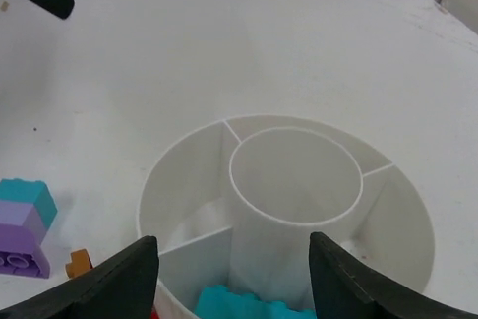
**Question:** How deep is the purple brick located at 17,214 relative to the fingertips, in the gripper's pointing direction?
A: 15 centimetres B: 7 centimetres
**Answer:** B

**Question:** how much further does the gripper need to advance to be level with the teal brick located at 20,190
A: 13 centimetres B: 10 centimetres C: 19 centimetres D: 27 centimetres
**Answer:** B

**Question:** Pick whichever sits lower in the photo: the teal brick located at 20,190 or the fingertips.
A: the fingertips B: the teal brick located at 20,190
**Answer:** A

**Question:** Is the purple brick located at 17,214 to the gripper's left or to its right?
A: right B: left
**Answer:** B

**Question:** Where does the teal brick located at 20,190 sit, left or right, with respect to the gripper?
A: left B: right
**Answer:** A

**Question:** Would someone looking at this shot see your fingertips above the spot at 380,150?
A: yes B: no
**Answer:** B

